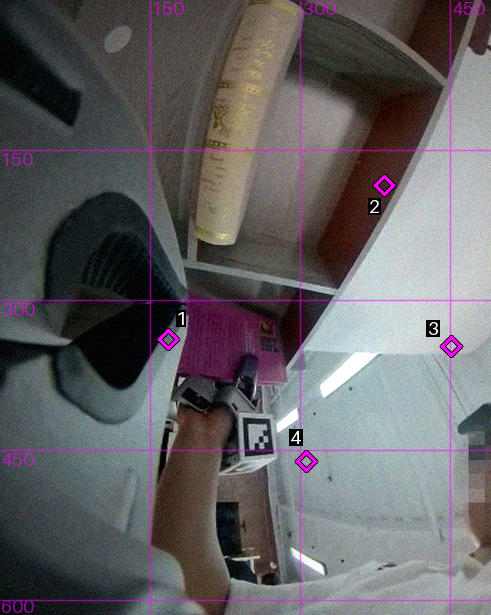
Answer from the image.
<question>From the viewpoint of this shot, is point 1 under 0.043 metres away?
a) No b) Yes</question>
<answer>a</answer>
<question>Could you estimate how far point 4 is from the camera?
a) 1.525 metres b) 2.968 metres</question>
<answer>b</answer>
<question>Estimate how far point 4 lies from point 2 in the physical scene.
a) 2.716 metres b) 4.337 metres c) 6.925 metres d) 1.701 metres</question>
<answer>b</answer>
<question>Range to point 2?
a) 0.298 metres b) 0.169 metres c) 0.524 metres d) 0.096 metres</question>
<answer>b</answer>
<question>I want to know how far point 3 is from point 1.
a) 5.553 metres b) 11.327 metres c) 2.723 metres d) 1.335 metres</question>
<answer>d</answer>
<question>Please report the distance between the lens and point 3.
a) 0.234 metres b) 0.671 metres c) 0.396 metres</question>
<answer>b</answer>
